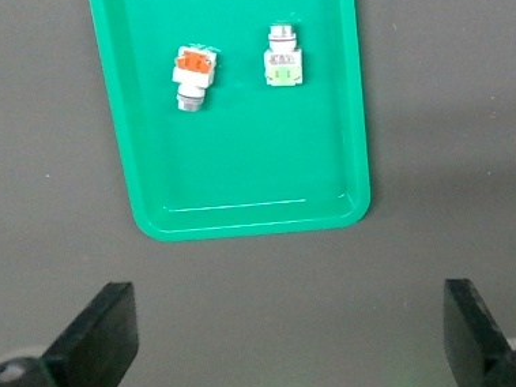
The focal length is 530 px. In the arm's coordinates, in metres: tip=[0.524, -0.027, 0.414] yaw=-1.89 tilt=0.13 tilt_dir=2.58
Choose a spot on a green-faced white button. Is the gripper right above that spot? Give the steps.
Green-faced white button: at (283, 56)
Spot straight below the gripper: (327, 91)
Offset right in the image ≈ -0.042 m
Offset up in the image ≈ 0.042 m
Image right, in the arm's axes = (cos(yaw), sin(yaw)) = (cos(-1.89), sin(-1.89)) = (-0.314, -0.949)
Image up, in the arm's axes = (-sin(yaw), cos(yaw)) = (0.949, -0.314)
Move = offset right × image right + offset up × image up = -0.042 × (-0.314, -0.949) + 0.042 × (0.949, -0.314) = (0.053, 0.027) m
New position = tip + move = (0.524, -0.027) + (0.053, 0.027) = (0.577, 0.000) m
Distance to move = √(0.053² + 0.027²) = 0.059 m
Lined up (within 0.02 m)? 0.059 ≥ 0.02, so no
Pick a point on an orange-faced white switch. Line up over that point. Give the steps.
Orange-faced white switch: at (192, 74)
Spot straight below the gripper: (327, 91)
Offset right in the image ≈ -0.138 m
Offset up in the image ≈ 0.026 m
Image right, in the arm's axes = (cos(yaw), sin(yaw)) = (cos(-1.89), sin(-1.89)) = (-0.314, -0.949)
Image up, in the arm's axes = (-sin(yaw), cos(yaw)) = (0.949, -0.314)
Move = offset right × image right + offset up × image up = -0.138 × (-0.314, -0.949) + 0.026 × (0.949, -0.314) = (0.068, 0.123) m
New position = tip + move = (0.524, -0.027) + (0.068, 0.123) = (0.592, 0.096) m
Distance to move = √(0.068² + 0.123²) = 0.141 m
Lined up already (within 0.02 m)? 0.141 ≥ 0.02, so no
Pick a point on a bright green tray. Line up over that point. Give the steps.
Bright green tray: at (240, 164)
Spot straight below the gripper: (327, 91)
Offset right in the image ≈ -0.100 m
Offset up in the image ≈ -0.080 m
Image right, in the arm's axes = (cos(yaw), sin(yaw)) = (cos(-1.89), sin(-1.89)) = (-0.314, -0.949)
Image up, in the arm's axes = (-sin(yaw), cos(yaw)) = (0.949, -0.314)
Move = offset right × image right + offset up × image up = -0.100 × (-0.314, -0.949) + (-0.080) × (0.949, -0.314) = (-0.045, 0.120) m
New position = tip + move = (0.524, -0.027) + (-0.045, 0.120) = (0.479, 0.093) m
Distance to move = √((-0.045)² + 0.120²) = 0.128 m
Lined up already (within 0.02 m)? 0.128 ≥ 0.02, so no
